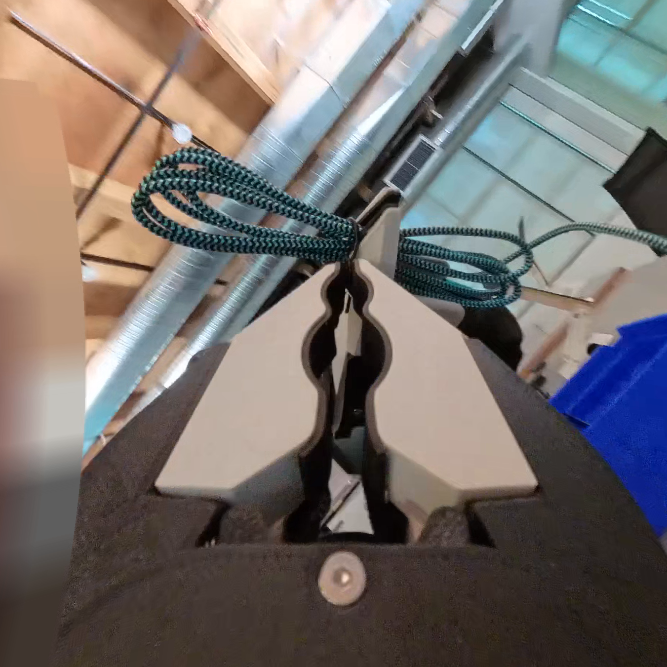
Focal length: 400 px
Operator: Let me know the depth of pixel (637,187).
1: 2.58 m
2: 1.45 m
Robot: 2
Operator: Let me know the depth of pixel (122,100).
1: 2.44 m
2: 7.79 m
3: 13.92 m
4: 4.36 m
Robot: 1
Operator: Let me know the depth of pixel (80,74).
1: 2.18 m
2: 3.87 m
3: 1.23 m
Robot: 1
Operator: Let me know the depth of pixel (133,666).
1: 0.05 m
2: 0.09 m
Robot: 1
